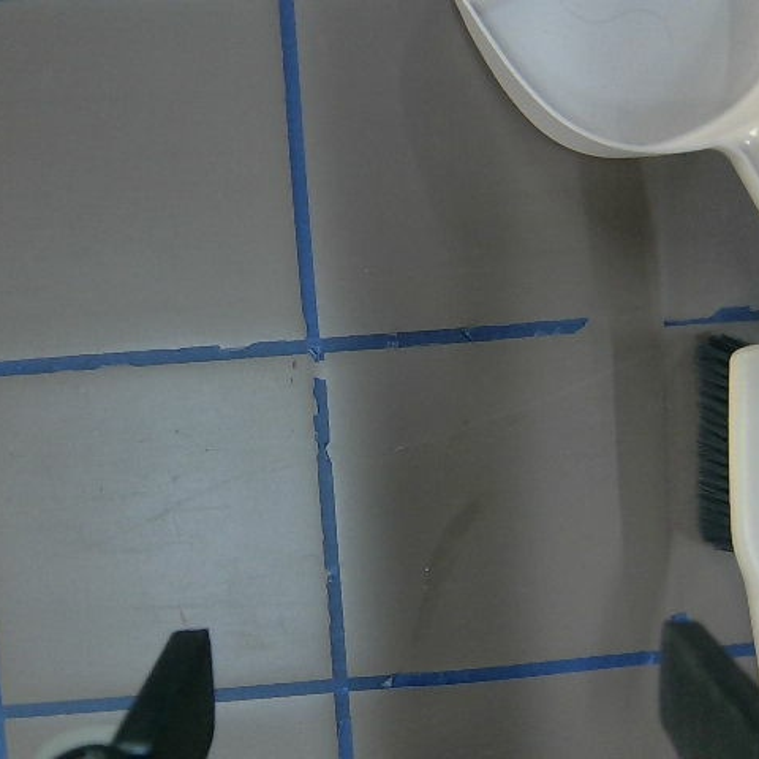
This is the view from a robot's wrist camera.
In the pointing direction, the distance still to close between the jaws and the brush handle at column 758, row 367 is 11.8 in.
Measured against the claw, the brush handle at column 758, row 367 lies right.
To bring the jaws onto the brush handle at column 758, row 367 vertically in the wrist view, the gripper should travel 1.3 in up.
